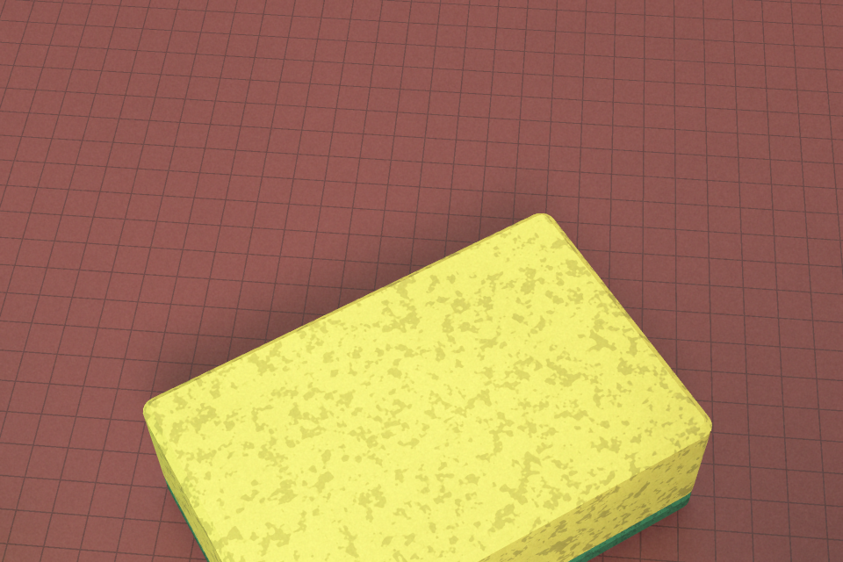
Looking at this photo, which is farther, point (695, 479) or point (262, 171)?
point (262, 171)

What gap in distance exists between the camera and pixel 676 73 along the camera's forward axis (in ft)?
1.48

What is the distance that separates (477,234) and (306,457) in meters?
0.11

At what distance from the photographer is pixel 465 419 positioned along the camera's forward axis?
340 mm

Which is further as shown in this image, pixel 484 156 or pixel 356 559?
pixel 484 156

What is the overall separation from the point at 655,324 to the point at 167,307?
13.2 centimetres

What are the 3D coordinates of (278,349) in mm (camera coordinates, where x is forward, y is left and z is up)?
(351, 33, -16)

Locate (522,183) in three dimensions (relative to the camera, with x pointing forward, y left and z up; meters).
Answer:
(0.428, -0.029, 0.028)

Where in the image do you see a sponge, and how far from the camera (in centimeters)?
(439, 421), 34.0 centimeters

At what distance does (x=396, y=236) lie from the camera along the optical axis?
41.8 cm

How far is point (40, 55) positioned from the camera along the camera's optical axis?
457mm

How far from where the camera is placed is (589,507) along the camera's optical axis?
1.097 feet

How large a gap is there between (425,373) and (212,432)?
0.05m

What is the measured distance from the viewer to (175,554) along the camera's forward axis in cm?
36.5

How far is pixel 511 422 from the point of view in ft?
1.11

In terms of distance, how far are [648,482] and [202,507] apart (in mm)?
101

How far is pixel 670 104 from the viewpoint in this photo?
0.44 meters
